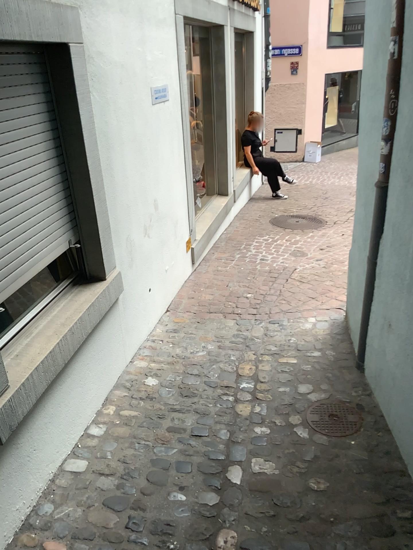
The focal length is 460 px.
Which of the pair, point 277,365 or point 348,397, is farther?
point 277,365

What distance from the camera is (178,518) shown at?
1.84 m

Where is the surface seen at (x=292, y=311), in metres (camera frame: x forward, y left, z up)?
(3.53, -0.67, -0.33)

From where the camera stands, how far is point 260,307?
364 centimetres

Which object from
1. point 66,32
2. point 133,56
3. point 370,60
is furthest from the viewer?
point 133,56

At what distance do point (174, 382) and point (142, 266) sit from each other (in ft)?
2.65

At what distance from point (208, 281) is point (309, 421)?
6.55 feet

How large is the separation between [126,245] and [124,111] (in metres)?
0.78

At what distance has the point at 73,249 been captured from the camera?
238 cm

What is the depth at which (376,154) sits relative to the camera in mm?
2260

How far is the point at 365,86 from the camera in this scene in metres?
2.39

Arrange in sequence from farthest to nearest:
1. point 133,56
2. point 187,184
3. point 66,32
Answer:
1. point 187,184
2. point 133,56
3. point 66,32

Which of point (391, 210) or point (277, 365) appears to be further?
point (277, 365)

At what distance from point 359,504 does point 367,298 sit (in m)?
1.08

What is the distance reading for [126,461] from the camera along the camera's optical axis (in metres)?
2.11

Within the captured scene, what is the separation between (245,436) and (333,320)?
135cm

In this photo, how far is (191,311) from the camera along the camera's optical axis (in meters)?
3.60

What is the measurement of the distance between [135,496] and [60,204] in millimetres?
1357

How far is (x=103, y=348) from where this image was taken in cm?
252

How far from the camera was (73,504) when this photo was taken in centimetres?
189

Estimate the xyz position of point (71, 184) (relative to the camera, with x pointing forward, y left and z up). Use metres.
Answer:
(2.26, 0.66, 0.42)

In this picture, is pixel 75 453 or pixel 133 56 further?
pixel 133 56

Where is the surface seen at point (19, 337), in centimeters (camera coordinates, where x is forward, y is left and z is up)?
(195, 80, -29)
